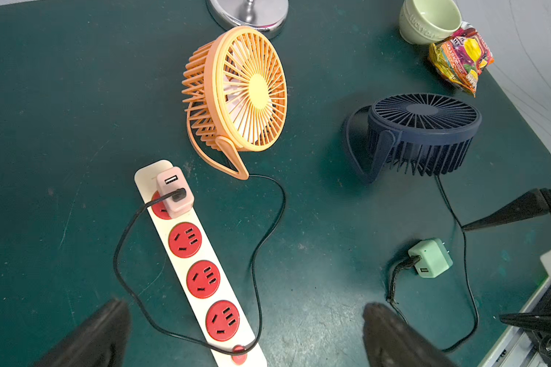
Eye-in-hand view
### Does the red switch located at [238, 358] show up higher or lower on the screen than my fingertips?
In the camera image, the red switch located at [238, 358] appears lower than the fingertips.

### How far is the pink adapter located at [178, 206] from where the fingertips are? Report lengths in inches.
I estimate 6 in.

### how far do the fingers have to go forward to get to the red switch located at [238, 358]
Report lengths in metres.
Close to 0.08 m.

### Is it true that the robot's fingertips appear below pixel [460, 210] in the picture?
Yes.

